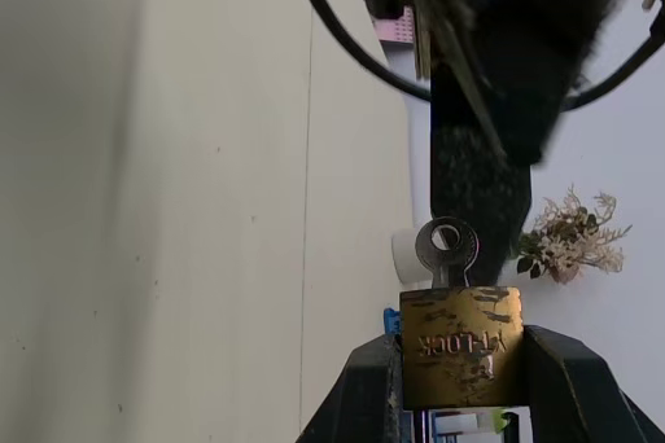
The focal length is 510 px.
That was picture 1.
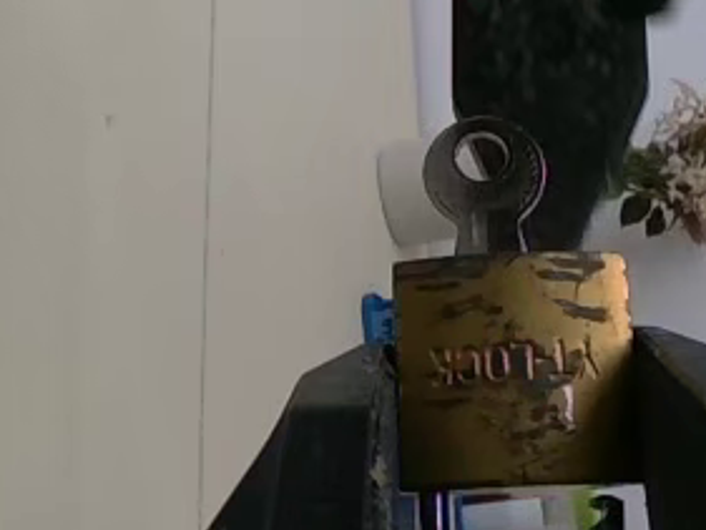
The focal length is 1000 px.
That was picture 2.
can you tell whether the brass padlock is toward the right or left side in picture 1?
right
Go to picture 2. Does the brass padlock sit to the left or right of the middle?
right
